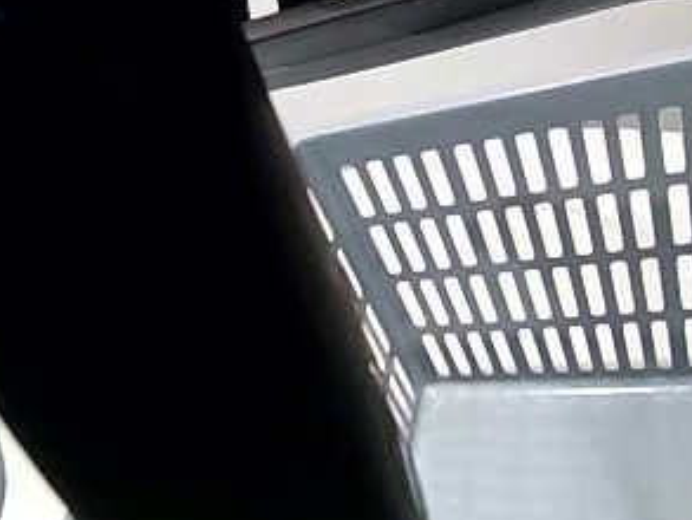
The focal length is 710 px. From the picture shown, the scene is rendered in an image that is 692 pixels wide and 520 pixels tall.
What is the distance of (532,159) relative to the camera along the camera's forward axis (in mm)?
352

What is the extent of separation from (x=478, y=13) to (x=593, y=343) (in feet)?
1.022

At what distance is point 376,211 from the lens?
368mm

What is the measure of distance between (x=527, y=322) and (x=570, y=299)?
0.030 m

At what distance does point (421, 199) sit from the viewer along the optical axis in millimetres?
360

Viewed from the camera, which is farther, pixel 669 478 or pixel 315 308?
pixel 669 478

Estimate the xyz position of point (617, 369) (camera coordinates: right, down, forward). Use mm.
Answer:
(143, 56, 387)

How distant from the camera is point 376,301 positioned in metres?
0.396

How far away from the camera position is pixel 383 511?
64mm

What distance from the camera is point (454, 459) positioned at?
395 mm

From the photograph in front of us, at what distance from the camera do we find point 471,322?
1.297 feet

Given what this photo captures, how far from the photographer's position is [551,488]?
1.207 feet

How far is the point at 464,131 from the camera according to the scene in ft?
1.031

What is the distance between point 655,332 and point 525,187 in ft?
0.372

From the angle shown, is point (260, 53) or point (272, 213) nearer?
point (272, 213)

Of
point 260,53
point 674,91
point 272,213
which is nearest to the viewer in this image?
point 272,213

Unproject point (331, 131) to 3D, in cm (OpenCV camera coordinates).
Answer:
(-0.7, -6.2, 33.4)

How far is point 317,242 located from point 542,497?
344 mm

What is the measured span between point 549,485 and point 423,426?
0.075 m

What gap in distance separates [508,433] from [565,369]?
0.151 ft

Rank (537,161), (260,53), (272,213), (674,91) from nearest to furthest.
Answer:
(272,213) < (260,53) < (674,91) < (537,161)

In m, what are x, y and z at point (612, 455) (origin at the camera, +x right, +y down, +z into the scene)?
(0.131, 0.094, 0.368)

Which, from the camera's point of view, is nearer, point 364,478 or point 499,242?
point 364,478
